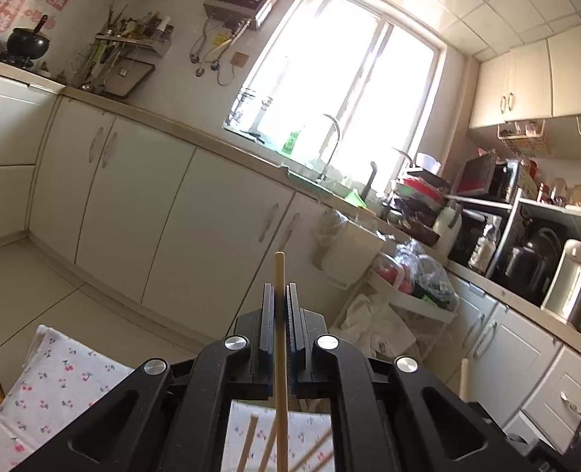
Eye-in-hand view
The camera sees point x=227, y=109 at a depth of 1273 millimeters.
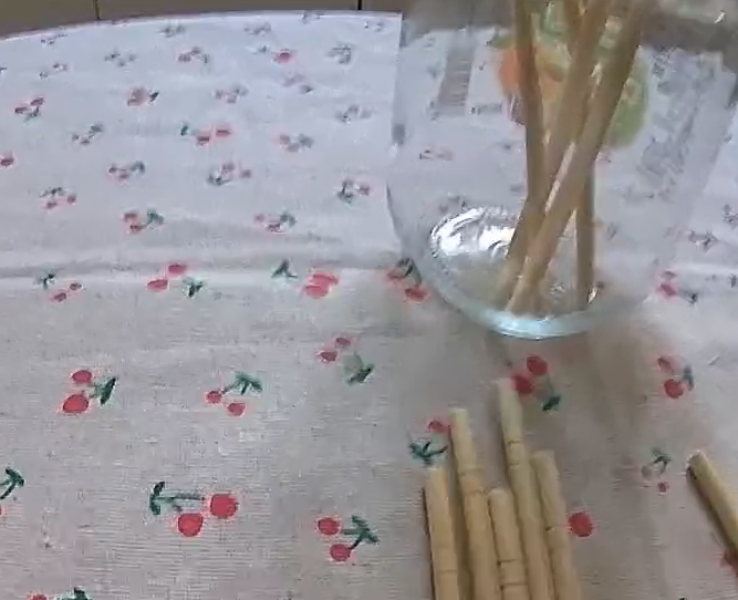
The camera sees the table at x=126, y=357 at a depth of 164 millimeters.
